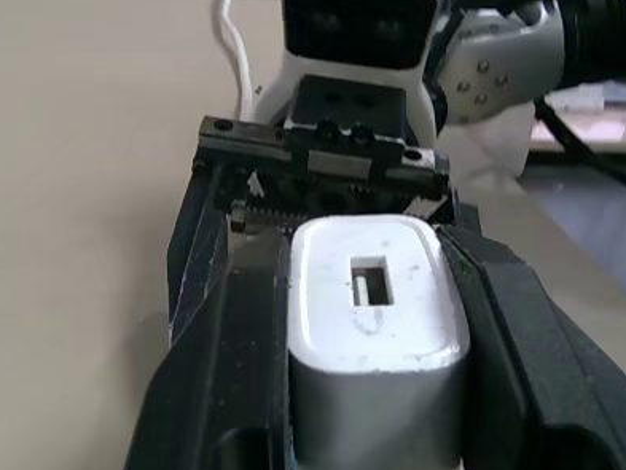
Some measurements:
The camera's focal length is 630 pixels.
In camera coordinates, the spot at pixel (521, 309) has a depth of 0.073 meters.
Of the pair the spot at pixel (306, 199) and the spot at pixel (429, 400), the one farther out is the spot at pixel (306, 199).
Measured from the camera, the farther of the spot at pixel (371, 99) and the spot at pixel (497, 376) is the spot at pixel (371, 99).
From the lens, the spot at pixel (473, 37) is about 0.269 meters away.
